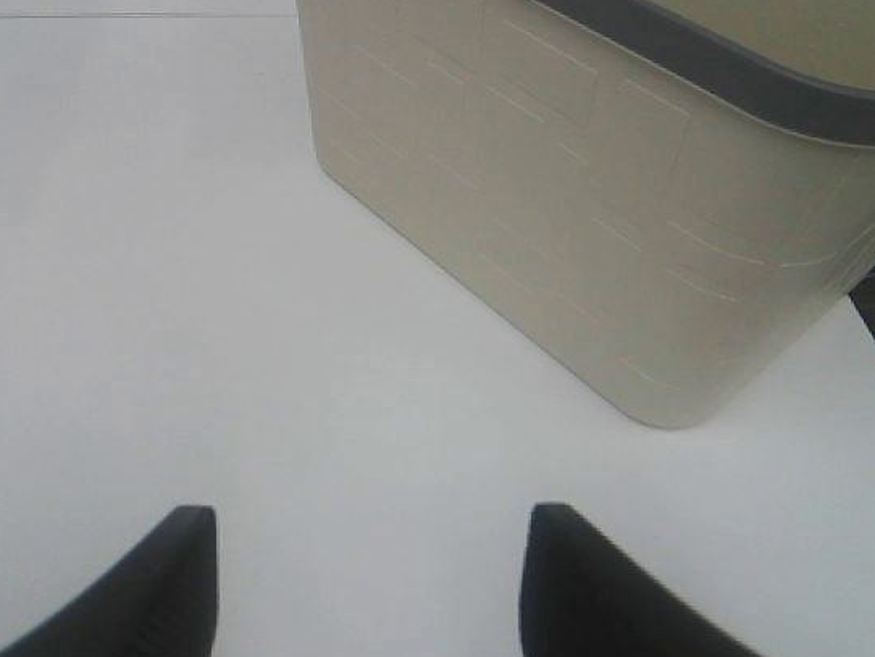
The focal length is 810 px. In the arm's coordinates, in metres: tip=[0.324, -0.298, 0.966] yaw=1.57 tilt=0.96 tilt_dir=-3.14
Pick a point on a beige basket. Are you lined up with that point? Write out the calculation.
Beige basket: at (612, 204)
Where the gripper would land if lowered vertically: below the image
Gap right in the image ≈ 0.107 m
Gap up in the image ≈ 0.202 m
Image right, in the arm's axes = (cos(yaw), sin(yaw)) = (cos(1.57), sin(1.57)) = (0.001, 1.000)
Image up, in the arm's axes = (-sin(yaw), cos(yaw)) = (-1.000, 0.001)
Move = gap right × image right + gap up × image up = 0.107 × (0.001, 1.000) + 0.202 × (-1.000, 0.001) = (-0.202, 0.107) m
Target = tip + move = (0.324, -0.298) + (-0.202, 0.107) = (0.122, -0.191) m
Length of the move = √((-0.202)² + 0.107²) = 0.229 m
Lined up (within 0.02 m)? 0.229 ≥ 0.02, so no
